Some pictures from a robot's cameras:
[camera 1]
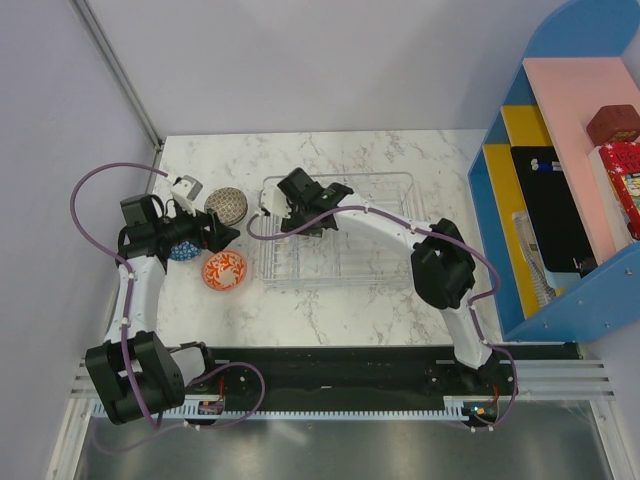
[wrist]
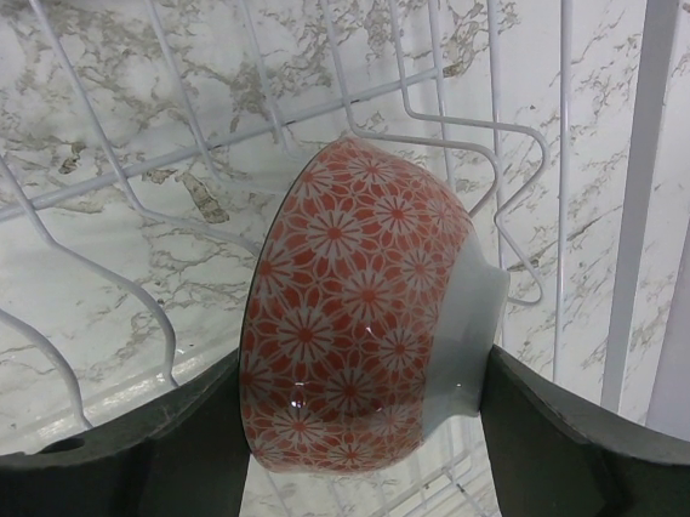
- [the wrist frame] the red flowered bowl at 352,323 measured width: 6.7 centimetres
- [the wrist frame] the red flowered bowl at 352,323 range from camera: 11.2 centimetres
